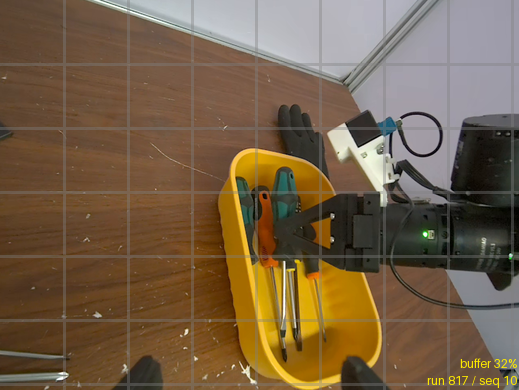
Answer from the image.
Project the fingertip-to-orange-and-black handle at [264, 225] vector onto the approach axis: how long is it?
About 9.3 inches

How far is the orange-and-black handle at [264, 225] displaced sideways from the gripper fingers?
Right by 0.8 inches

